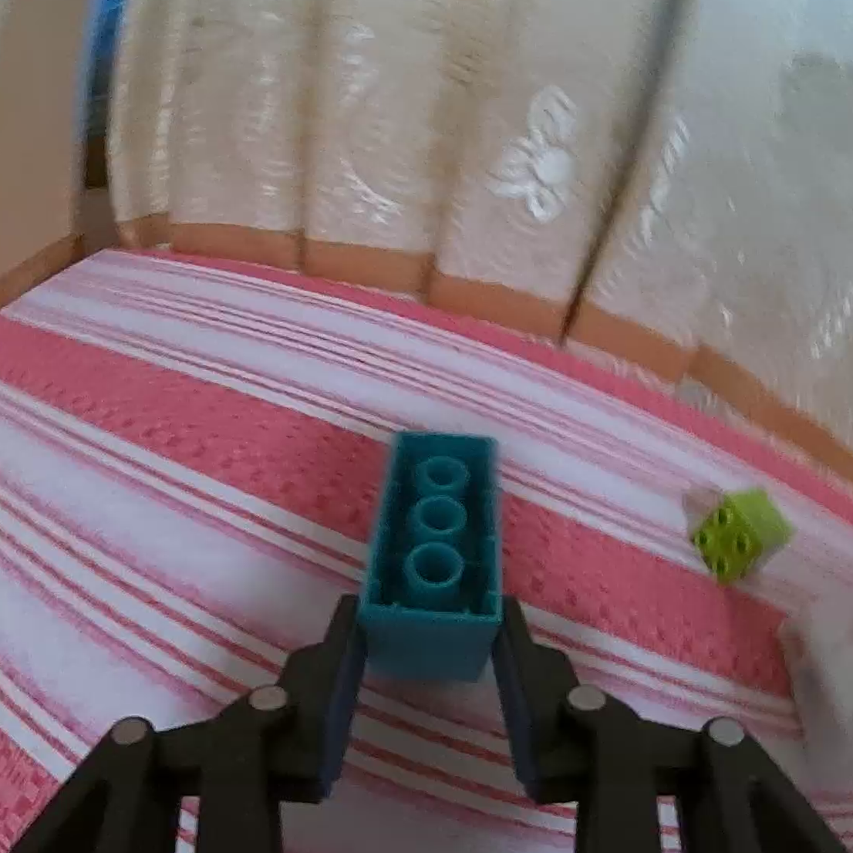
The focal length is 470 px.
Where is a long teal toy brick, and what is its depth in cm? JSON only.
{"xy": [429, 602], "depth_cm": 10.4}
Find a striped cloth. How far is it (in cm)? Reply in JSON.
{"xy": [121, 497], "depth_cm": 14.9}
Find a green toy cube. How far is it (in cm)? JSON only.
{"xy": [746, 525], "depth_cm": 17.3}
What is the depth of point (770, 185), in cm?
19.8
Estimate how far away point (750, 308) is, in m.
0.257
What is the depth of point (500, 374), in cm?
26.0
